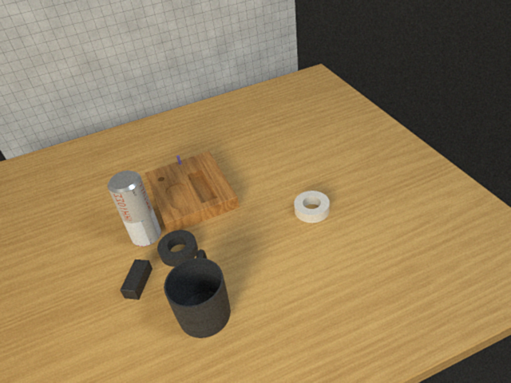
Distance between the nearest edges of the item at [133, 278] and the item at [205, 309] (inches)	2.8 inches
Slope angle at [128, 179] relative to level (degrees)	0°
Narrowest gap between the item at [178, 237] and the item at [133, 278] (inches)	0.8 inches
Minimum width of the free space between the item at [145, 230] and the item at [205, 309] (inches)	4.7 inches
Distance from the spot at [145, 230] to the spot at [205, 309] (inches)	8.6 inches
